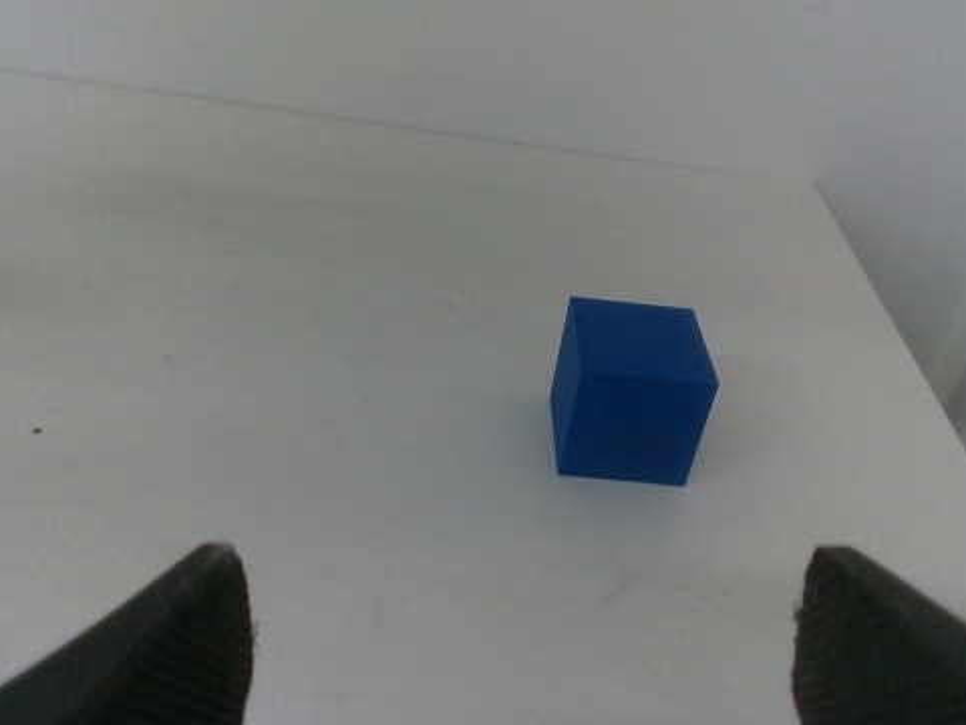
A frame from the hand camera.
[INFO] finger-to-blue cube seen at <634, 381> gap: 22 cm
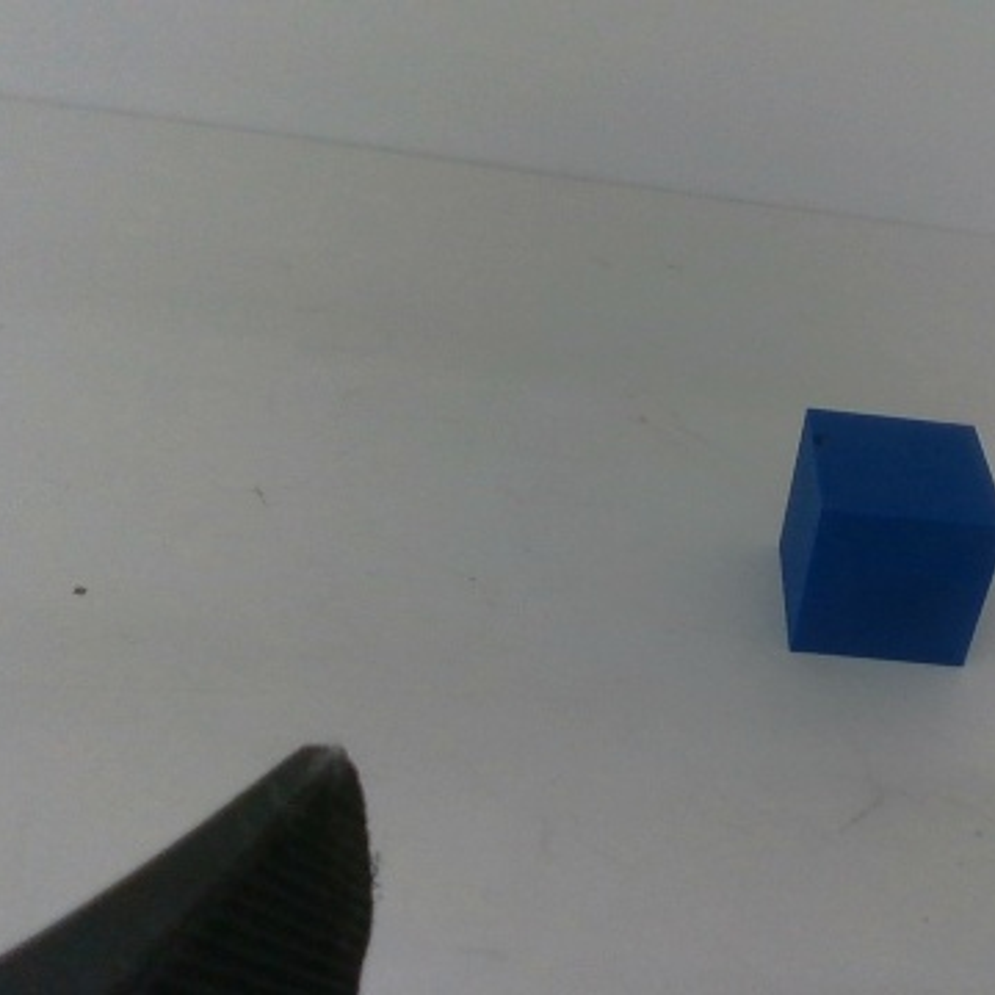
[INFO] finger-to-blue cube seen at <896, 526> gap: 22 cm
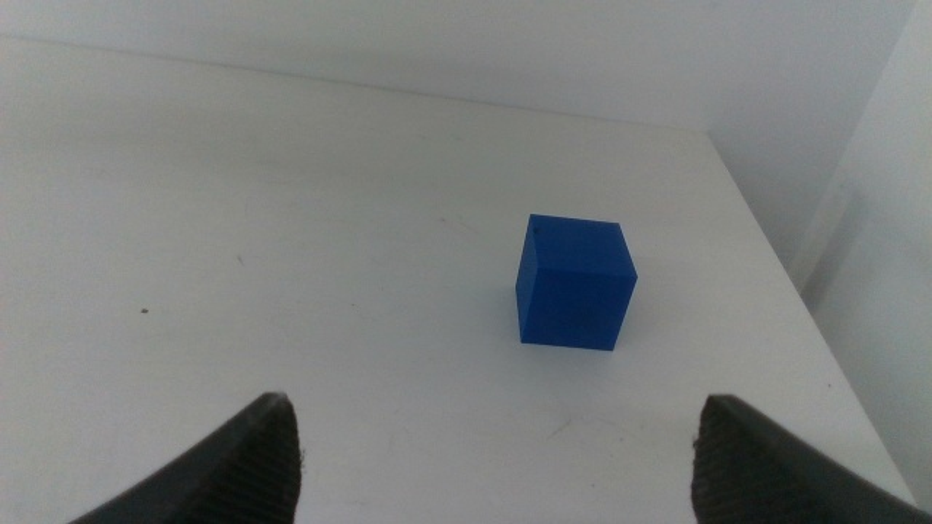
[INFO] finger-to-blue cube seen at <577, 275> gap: 22 cm
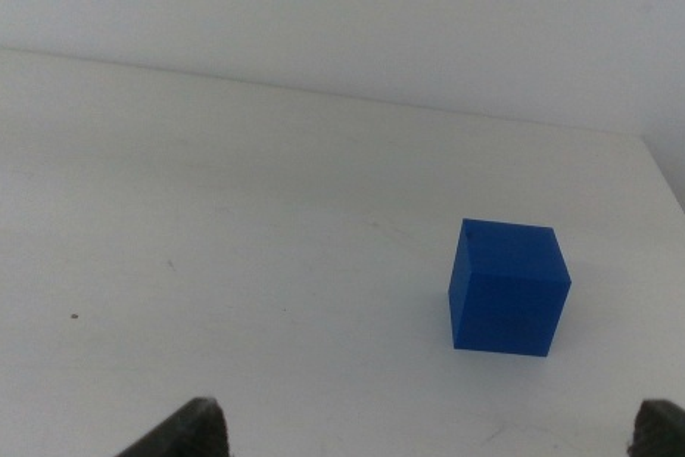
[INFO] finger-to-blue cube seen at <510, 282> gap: 22 cm
